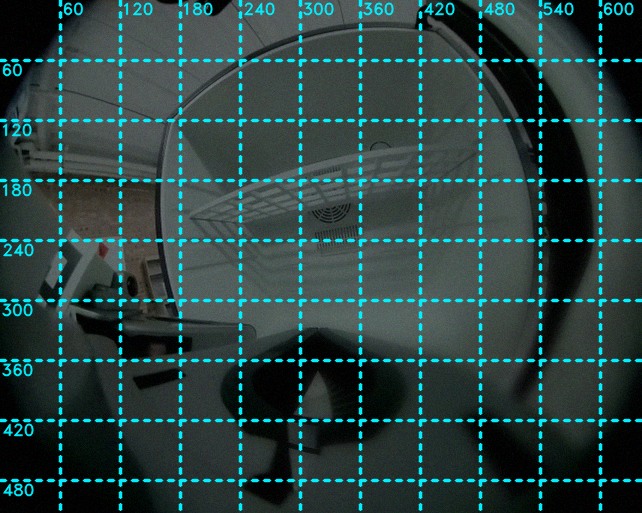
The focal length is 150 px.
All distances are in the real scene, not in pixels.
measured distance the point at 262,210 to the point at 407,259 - 28.6cm
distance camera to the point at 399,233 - 28.0cm
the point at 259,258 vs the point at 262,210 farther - the point at 259,258
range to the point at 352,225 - 29.7cm
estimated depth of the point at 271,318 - 32.8cm
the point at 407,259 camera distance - 28.3cm
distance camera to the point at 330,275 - 31.8cm
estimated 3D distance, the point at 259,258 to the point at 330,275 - 16.1cm
